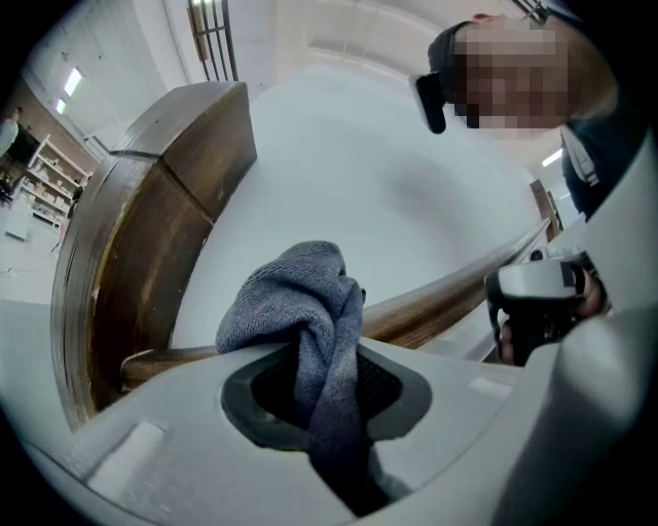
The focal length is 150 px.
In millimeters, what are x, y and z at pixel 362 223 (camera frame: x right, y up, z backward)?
(58, 68, -264)

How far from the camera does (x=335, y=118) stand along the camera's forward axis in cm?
31.5

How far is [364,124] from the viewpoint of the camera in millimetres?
332

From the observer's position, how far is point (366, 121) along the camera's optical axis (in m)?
0.337

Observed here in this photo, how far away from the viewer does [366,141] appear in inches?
12.42

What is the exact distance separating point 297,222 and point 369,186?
161 mm

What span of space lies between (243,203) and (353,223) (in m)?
0.197

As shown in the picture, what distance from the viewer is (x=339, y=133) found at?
0.308m

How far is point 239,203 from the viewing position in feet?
0.793

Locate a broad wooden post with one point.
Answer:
(154, 204)

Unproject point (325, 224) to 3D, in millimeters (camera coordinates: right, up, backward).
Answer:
(-6, 63, -254)

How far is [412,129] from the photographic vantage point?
14.62 inches

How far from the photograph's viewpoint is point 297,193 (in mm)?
260

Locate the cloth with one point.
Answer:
(307, 318)
